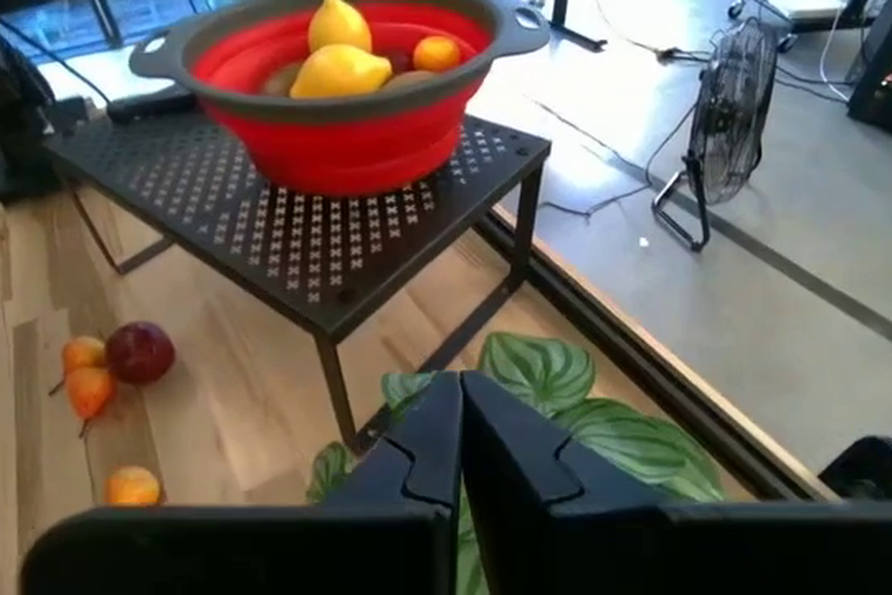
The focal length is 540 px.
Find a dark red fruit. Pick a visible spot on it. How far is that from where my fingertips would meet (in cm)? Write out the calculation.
Where the fingertips would meet: pixel (467, 387), depth ≈ 10.9 cm
Dark red fruit: pixel (142, 354), depth ≈ 38.5 cm
Forward = object depth − fingertip depth = 38.5 − 10.9 = 27.6 cm
Right of the fingertips ≈ -20.8 cm
Down from the fingertips ≈ 2.4 cm
Total distance = √(forward² + right² + down²) = √(27.6² + (-20.8)² + 2.4²) = 34.6 cm
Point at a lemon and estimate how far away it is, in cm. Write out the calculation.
Location: (344, 71)
Edges: (299, 73), (390, 66)
Span in the image = √((390 − 299)² + (73 − 66)²) = 91 px
Physical span ≈ 5.5 cm
Depth = focal length × physical span ÷ span in the image = 540 × 5.5 ÷ 91 = 32.6 cm
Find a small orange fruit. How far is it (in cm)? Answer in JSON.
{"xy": [131, 488], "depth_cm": 32.7}
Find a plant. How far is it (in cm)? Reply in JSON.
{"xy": [542, 369], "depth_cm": 23.1}
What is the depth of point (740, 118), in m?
1.650
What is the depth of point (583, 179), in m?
2.043
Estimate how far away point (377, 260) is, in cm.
29.1
